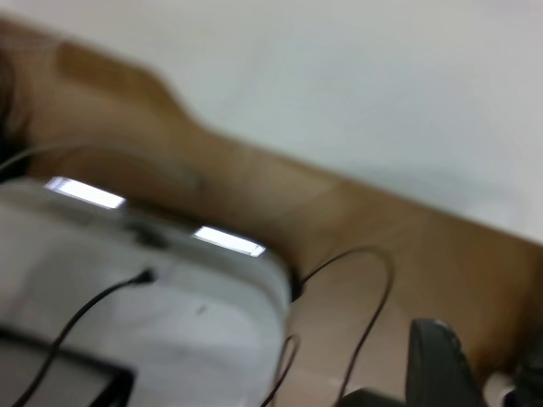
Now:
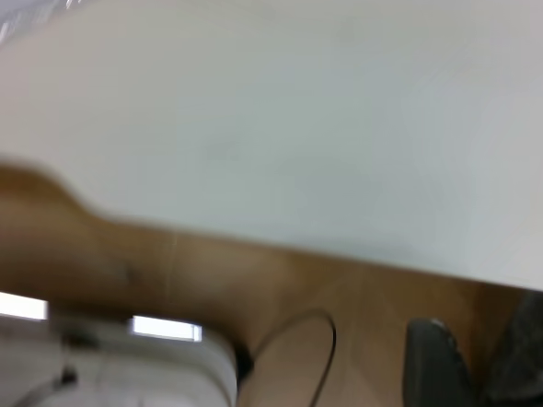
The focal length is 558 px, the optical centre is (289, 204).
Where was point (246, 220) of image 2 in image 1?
[345, 155]
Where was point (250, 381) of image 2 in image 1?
[298, 304]
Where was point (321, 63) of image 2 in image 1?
out of view
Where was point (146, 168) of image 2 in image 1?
[254, 86]
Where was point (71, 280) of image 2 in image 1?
[143, 180]
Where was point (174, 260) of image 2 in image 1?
[242, 176]
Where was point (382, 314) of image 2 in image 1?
[439, 263]
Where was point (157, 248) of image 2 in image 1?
[228, 162]
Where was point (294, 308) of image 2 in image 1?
[351, 243]
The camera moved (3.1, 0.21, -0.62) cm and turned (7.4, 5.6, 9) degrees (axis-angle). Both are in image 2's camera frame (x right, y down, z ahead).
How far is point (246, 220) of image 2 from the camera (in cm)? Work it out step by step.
Same point in image 1: (345, 155)
Lens distortion: small
Without the rotation = (345, 155) rotated by (-7.4, -5.6, -9) degrees = (288, 223)
Disparity in x = 288 - 246 = 42 px
Pixels from centre = 288 - 289 = -1 px
Depth = (focal length * move right - pixels from centre * move ahead) / disparity = (558 * 3.1 - (-1) * (-0.62)) / 42 = (1729.8 - 0.62) / 42 = 1729.18 / 42 = 41.2 cm
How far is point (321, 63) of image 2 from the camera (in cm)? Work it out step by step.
Same point in image 1: out of view, so can't triangulate
Estimated depth ≈ 41.5 cm
